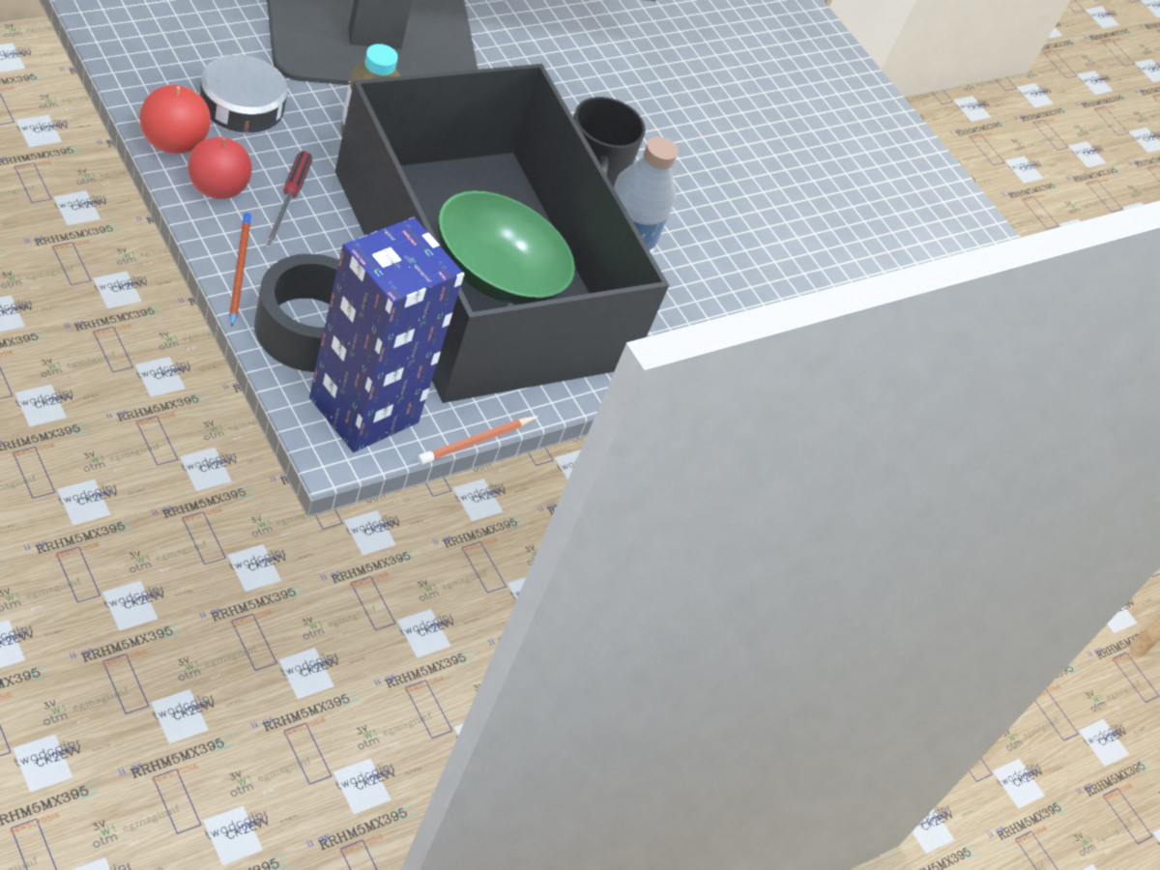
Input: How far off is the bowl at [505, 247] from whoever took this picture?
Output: 1.69m
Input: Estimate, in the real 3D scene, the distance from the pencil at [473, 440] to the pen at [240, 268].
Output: 0.28m
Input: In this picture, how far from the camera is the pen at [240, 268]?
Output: 1.59m
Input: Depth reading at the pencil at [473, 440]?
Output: 1.54m
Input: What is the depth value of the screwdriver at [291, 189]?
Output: 1.66m
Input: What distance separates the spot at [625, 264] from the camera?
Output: 1.62m
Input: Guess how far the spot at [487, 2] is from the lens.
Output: 1.94m
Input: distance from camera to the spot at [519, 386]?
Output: 1.60m
